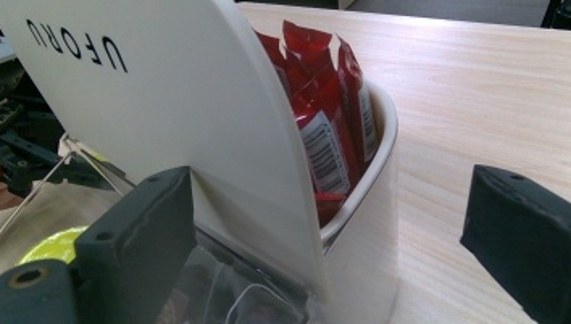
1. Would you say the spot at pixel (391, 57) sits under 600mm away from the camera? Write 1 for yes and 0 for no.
1
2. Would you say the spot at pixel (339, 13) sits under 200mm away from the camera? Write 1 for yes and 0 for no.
0
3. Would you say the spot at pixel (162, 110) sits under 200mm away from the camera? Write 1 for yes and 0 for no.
1
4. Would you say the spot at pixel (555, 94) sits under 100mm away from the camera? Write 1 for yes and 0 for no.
0
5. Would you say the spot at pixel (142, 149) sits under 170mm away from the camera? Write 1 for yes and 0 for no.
1
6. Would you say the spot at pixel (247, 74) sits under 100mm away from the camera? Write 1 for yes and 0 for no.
1
